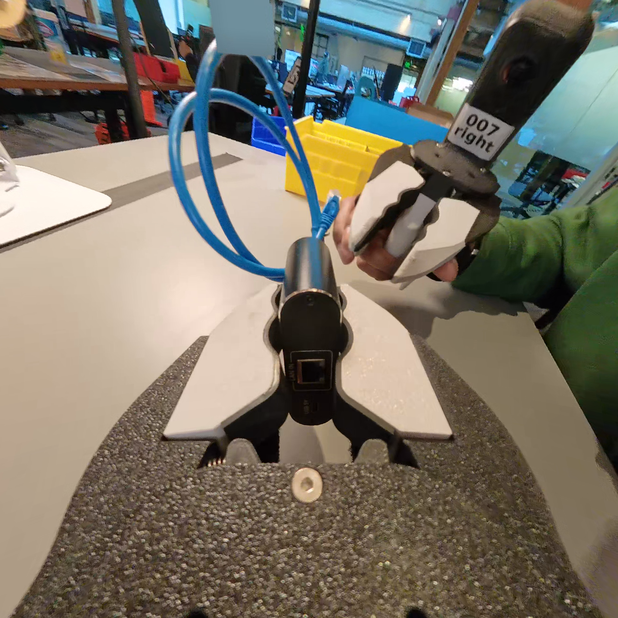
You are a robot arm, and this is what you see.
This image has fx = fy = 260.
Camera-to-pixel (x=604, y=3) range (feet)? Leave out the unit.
10.6
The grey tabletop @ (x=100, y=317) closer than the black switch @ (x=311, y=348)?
No.
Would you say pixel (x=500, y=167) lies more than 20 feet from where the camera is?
No.
